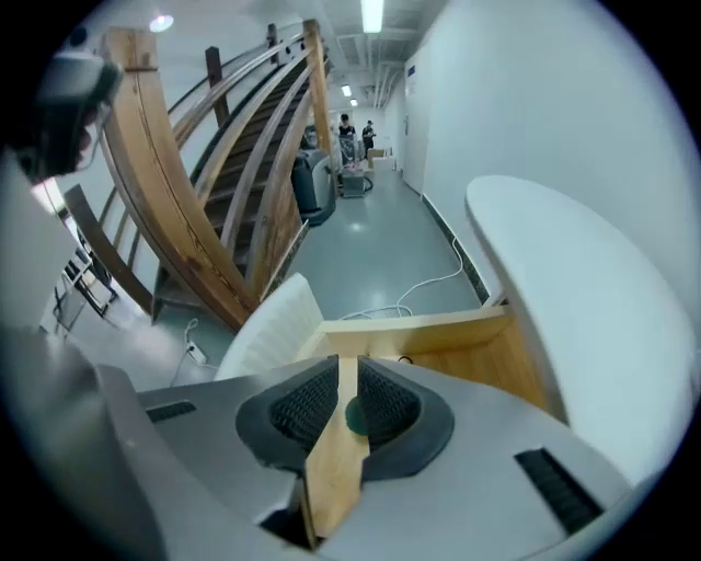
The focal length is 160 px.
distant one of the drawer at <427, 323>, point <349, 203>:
Point <349, 203>
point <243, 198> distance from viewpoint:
63.1 cm
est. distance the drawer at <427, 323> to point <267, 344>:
18.2 cm
